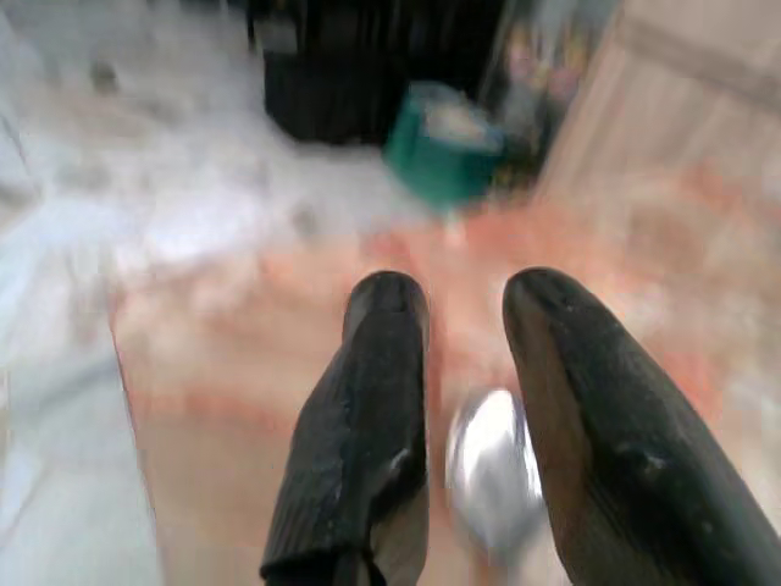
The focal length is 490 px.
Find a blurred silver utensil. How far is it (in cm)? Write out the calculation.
Position in the image: (494, 475)
Opposite edges: (471, 392), (511, 561)
Size in pixels = sqrt((511 - 471)^2 + (561 - 392)^2) = 174 px
Physical size: about 6.9 cm
Depth = focal length * physical size / size in pixels = 490 * 6.9 / 174 = 19.4 cm
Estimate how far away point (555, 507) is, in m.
0.073
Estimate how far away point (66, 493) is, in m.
0.811
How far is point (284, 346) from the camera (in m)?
0.220
